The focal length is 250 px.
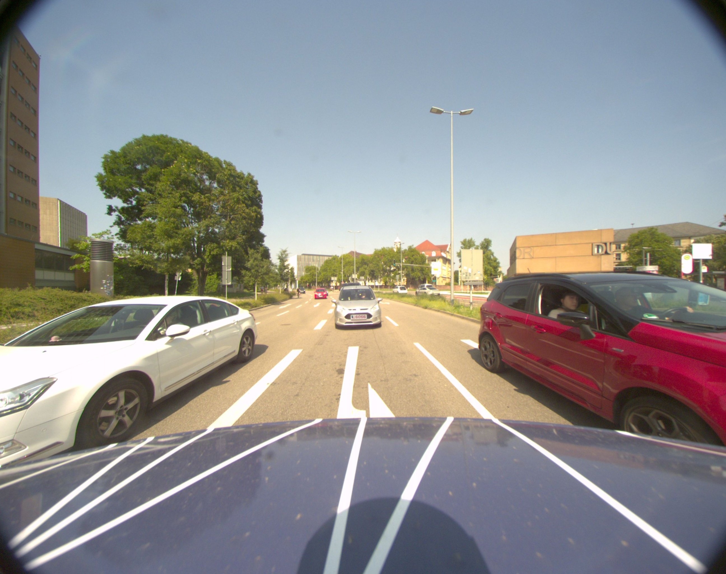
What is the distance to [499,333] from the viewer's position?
3.91m

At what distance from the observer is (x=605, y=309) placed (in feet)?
11.1

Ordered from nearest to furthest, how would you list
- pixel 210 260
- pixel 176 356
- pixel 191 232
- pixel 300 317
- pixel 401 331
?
1. pixel 176 356
2. pixel 401 331
3. pixel 191 232
4. pixel 300 317
5. pixel 210 260

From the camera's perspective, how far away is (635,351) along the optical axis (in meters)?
2.07

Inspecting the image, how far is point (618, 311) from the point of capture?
3315 millimetres

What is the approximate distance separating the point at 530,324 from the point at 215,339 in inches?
191

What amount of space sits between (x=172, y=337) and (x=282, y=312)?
1475cm

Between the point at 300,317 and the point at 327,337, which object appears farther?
the point at 300,317

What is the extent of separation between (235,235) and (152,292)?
16.4m

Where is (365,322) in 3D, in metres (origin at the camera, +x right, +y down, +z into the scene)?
(0.04, 1.08, 8.44)

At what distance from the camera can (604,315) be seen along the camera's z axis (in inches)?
135

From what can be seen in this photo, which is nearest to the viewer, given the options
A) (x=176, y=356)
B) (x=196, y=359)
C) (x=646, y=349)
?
(x=646, y=349)

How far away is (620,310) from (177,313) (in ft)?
21.0

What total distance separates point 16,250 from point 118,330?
959 inches

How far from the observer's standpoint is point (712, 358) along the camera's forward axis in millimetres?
1897

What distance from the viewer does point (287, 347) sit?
728 cm

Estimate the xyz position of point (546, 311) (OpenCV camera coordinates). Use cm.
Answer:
(254, 30, 356)

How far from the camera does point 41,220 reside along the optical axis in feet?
132

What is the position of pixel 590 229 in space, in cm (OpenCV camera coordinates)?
(2538, -669, 2859)

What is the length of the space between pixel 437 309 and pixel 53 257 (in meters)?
31.4

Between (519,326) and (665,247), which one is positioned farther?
(665,247)

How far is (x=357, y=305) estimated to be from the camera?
949 cm

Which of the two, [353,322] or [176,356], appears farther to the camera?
[353,322]
